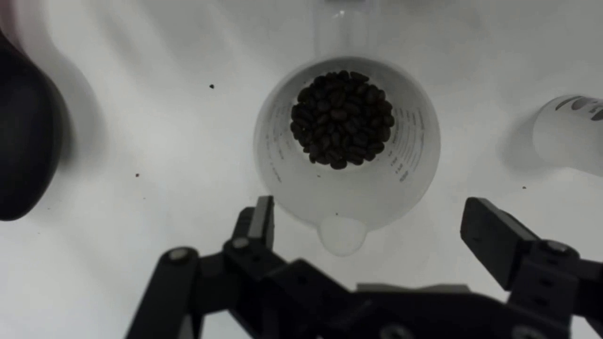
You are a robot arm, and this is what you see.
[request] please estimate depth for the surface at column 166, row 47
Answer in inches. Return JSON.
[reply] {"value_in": 9.3}
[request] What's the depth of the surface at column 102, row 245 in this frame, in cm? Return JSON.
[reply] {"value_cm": 28.6}
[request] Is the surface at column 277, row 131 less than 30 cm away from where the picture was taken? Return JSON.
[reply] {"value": true}
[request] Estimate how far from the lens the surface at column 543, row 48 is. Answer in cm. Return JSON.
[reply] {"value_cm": 20.8}
